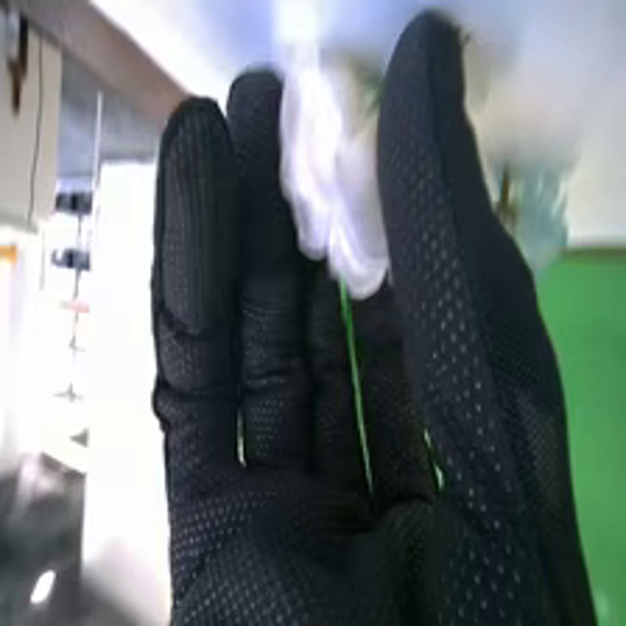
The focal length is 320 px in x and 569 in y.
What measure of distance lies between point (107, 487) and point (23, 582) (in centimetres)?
97.4

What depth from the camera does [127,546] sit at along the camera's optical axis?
2808mm

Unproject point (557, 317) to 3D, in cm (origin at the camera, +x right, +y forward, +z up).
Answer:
(70.6, 91.5, -1.1)

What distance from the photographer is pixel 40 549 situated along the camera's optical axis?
3.179 metres

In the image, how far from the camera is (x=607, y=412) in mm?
858

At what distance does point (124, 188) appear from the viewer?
9.292 ft

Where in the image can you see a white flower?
(328, 183)

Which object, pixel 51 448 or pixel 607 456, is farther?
pixel 51 448

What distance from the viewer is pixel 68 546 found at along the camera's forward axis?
10.789ft

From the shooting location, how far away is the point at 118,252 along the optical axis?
286.0 cm

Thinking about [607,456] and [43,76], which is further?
[43,76]

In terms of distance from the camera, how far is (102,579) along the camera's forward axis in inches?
114.24

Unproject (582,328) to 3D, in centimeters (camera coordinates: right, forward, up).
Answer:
(75.5, 88.5, -2.8)

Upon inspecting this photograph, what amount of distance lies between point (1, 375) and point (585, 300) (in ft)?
15.789

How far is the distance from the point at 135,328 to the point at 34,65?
149.9 cm

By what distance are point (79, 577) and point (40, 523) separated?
2.098ft

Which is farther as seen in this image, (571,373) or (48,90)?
(48,90)

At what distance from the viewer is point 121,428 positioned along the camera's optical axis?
2.848 meters
